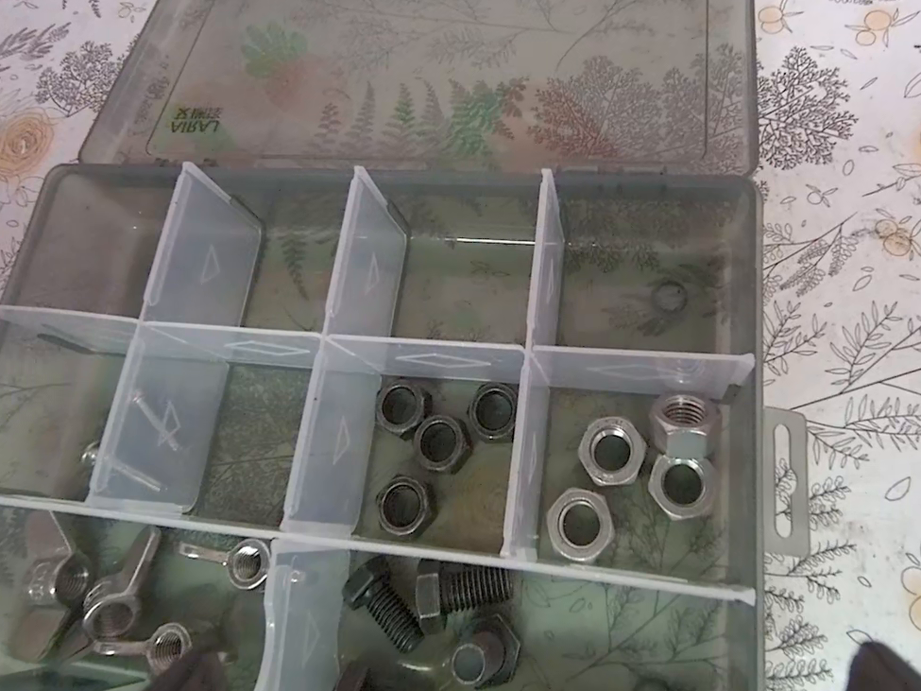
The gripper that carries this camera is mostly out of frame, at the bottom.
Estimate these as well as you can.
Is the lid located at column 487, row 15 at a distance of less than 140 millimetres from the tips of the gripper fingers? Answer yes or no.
no
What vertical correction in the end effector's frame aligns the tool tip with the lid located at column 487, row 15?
up: 75 millimetres
